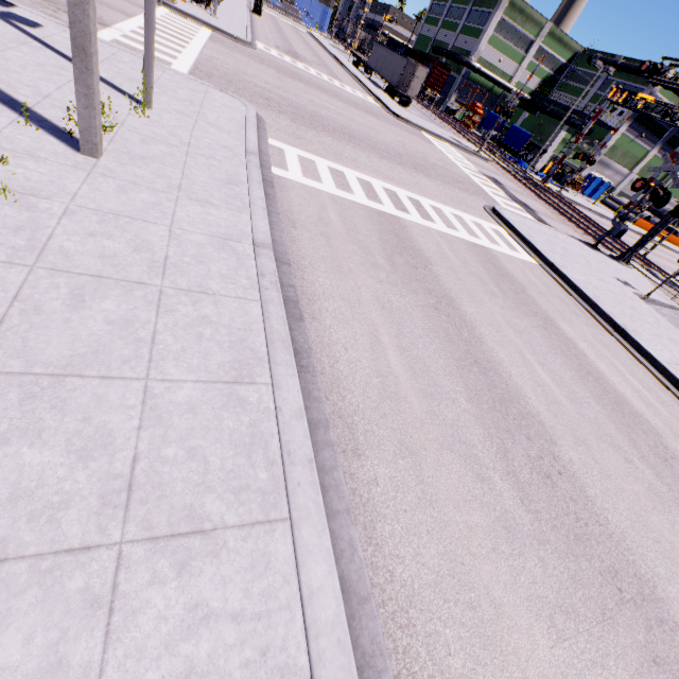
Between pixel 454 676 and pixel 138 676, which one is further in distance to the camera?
pixel 454 676

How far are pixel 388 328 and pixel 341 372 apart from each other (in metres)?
1.66

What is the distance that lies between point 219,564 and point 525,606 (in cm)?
319

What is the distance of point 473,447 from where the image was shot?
484 centimetres

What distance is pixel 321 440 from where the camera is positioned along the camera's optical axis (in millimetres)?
3850

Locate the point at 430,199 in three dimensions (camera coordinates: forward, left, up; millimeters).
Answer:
(13562, -3624, 5573)

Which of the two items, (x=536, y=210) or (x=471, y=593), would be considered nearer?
(x=471, y=593)

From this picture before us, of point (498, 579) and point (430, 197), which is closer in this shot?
point (498, 579)

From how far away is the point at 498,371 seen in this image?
651 centimetres

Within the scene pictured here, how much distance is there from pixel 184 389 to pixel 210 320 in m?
1.06

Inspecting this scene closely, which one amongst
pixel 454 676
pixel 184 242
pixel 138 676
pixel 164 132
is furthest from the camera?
pixel 164 132

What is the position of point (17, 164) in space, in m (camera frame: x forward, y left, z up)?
(4.77, 4.53, 2.45)

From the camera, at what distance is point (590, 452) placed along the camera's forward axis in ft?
19.2

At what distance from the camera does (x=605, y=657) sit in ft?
11.4

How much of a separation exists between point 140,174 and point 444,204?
1153cm

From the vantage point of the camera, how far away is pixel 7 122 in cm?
539

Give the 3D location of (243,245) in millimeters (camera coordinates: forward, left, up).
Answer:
(5598, 1583, 1548)

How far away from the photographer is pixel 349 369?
16.2 feet

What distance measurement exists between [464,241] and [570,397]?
6.41 metres

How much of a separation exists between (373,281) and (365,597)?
5.39 m

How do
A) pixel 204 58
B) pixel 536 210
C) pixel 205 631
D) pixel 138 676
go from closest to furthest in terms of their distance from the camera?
pixel 138 676 → pixel 205 631 → pixel 204 58 → pixel 536 210

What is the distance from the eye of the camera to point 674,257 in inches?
1547

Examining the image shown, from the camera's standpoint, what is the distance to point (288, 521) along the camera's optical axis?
115 inches
